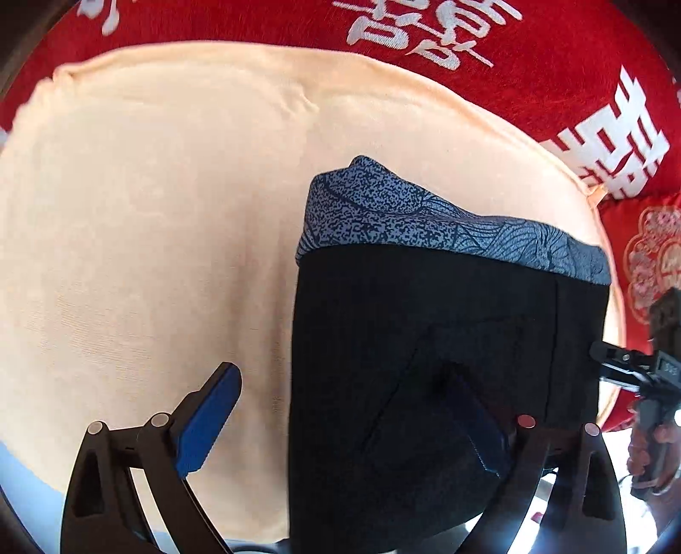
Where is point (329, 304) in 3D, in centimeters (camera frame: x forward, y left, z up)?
(9.8, 0.5, -0.5)

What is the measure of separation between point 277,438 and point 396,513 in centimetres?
9.6

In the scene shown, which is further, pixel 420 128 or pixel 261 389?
pixel 420 128

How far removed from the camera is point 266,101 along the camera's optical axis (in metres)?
0.186

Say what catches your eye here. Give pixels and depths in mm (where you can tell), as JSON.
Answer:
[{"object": "red patterned cushion", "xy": [647, 256]}, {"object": "peach cloth", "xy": [149, 213], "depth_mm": 140}, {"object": "folded pants", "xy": [426, 341], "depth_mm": 100}]

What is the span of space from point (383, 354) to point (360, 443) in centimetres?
3.7

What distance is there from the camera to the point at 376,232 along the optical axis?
9.8 centimetres

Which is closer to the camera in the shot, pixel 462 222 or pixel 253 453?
pixel 462 222

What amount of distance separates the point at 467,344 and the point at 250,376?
0.127m

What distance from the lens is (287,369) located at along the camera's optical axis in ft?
0.539

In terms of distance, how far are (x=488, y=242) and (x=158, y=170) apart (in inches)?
8.56

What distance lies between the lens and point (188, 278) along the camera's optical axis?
0.482ft

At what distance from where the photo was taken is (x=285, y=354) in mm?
165

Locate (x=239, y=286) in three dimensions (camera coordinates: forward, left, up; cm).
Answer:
(15.9, 6.6, 0.3)

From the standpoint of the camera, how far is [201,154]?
0.518 ft

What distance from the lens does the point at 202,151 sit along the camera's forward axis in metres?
0.158

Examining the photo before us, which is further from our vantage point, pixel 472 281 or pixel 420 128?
pixel 420 128

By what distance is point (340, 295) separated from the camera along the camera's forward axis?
0.321 ft
